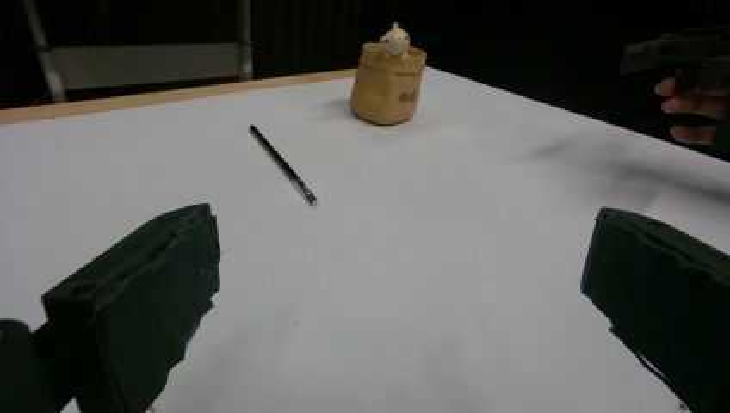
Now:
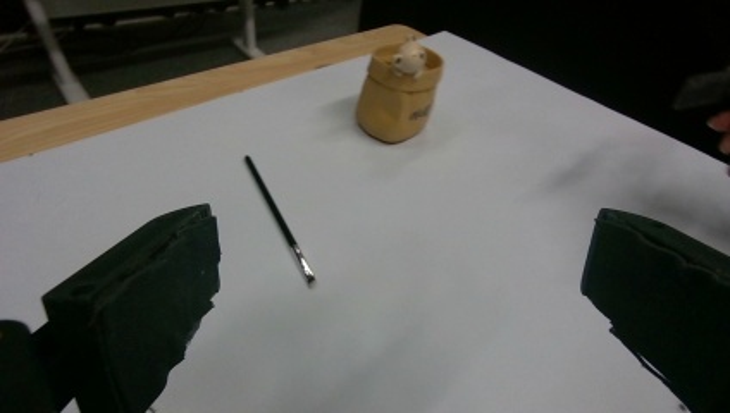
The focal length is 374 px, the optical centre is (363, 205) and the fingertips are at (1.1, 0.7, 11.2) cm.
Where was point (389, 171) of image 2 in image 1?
[383, 148]
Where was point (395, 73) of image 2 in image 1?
[384, 55]
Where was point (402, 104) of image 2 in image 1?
[391, 84]
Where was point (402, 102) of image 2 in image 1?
[391, 83]
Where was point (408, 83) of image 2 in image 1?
[396, 65]
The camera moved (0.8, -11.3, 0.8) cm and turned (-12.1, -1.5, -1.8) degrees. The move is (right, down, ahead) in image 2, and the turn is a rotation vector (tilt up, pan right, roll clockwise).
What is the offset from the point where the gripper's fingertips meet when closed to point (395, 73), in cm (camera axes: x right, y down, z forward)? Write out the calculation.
Same point in image 1: (384, 55)
Lens distortion: small
Corrected for the turn = (384, 55) rotated by (12.1, 1.5, 1.8) degrees = (404, -46)
Disparity in y = -46 - 73 = -119 px
Pixels from centre = -46 - 205 = -251 px
Depth = (focal length * move down - pixels from centre * move ahead) / disparity = (374 * (-11.3) - (-251) * 0.8) / (-119) = (-4226.2 - (-200.8)) / (-119) = -4025.4 / (-119) = 33.8 cm
Right of the camera = (x - centre x) * depth / focal length = (395 - 363) * 33.8 / 374 = 2.9 cm
Down from the camera = (y - centre y) * depth / focal length = (73 - 205) * 33.8 / 374 = -11.9 cm
Offset = (right, down, depth) - fingertips = (2.9, -11.9, 33.8) - (1.1, 0.7, 11.2) = (1.8, -12.6, 22.6) cm
Between the fingers? no
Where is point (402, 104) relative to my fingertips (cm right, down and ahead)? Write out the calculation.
Same point in image 1: (391, 84)
Lens distortion: small
Corrected for the turn = (391, 84) rotated by (12.1, 1.5, 1.8) degrees = (410, -10)
Disparity in y = -10 - 104 = -114 px
Pixels from centre = -10 - 205 = -215 px
Depth = (focal length * move down - pixels from centre * move ahead) / disparity = (374 * (-11.3) - (-215) * 0.8) / (-114) = (-4226.2 - (-172)) / (-114) = -4054.2 / (-114) = 35.6 cm
Right of the camera = (x - centre x) * depth / focal length = (402 - 363) * 35.6 / 374 = 3.7 cm
Down from the camera = (y - centre y) * depth / focal length = (104 - 205) * 35.6 / 374 = -9.6 cm
Offset = (right, down, depth) - fingertips = (3.7, -9.6, 35.6) - (1.1, 0.7, 11.2) = (2.6, -10.3, 24.4) cm
Between the fingers? no
